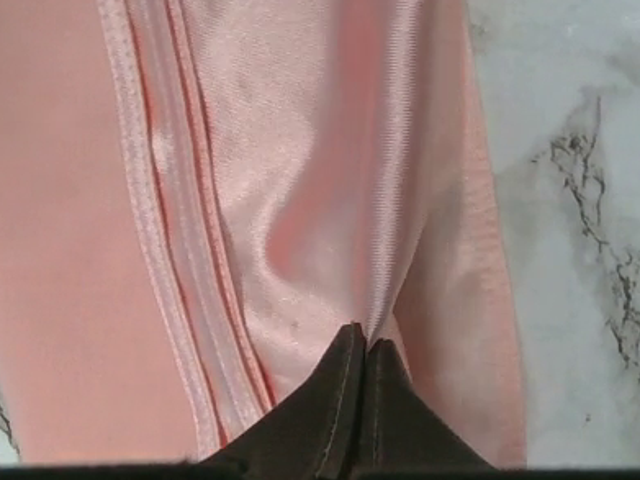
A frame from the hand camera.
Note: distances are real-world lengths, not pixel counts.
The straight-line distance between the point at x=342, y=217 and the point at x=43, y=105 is 3.5 in.
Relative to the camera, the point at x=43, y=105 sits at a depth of 7.5 in.
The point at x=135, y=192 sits 7.4 in from the camera.
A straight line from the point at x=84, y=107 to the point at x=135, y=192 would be 1.1 in long.
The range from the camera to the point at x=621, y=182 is 6.3 in.
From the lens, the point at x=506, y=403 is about 7.0 in away.
